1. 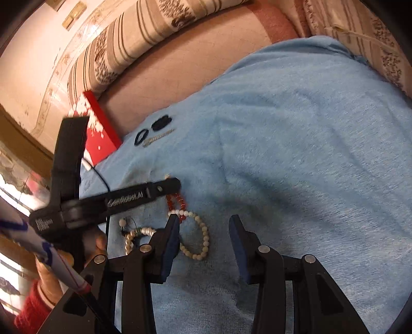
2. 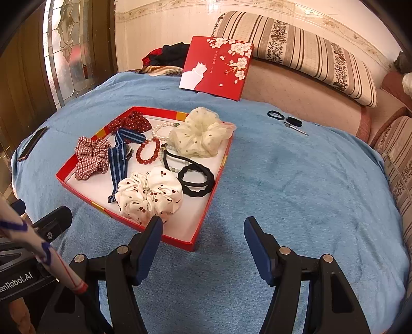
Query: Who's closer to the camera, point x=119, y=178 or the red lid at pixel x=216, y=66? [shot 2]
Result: point x=119, y=178
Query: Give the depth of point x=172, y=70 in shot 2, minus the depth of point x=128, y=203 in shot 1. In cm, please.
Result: 49.5 centimeters
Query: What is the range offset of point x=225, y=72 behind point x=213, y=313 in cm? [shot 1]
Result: ~24.3 centimeters
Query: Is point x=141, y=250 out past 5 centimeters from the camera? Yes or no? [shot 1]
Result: yes
